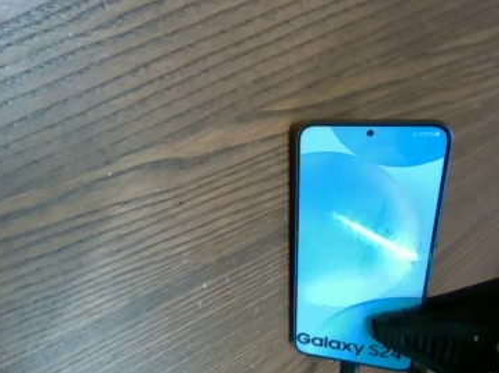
The width across the phone works out to 0.077 m.
The scene depth at the phone is 0.237 m.
